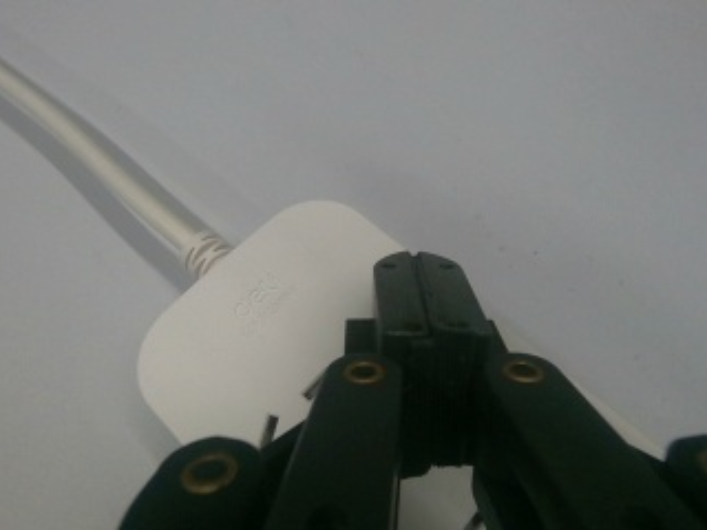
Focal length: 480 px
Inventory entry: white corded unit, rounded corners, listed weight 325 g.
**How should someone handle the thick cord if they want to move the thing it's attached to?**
Hold the white body rather than tugging on the cord, so the joint where they meet isn't strained.

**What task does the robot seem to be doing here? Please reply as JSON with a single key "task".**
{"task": "reaching toward a white corded device on a pale surface with a closed black gripper"}

**Calculate the distance from the spot at column 111, row 104 to the power strip seen at column 268, row 321. Answer in m. Roughly is fine.**
0.13

**Which of these is closer to the viewer: the spot at column 697, row 244 or the spot at column 78, row 449?**
spot at column 78, row 449

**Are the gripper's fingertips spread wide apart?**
No, the two fingertips are closed together.

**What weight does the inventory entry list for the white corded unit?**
The entry lists a weight of 325 g.

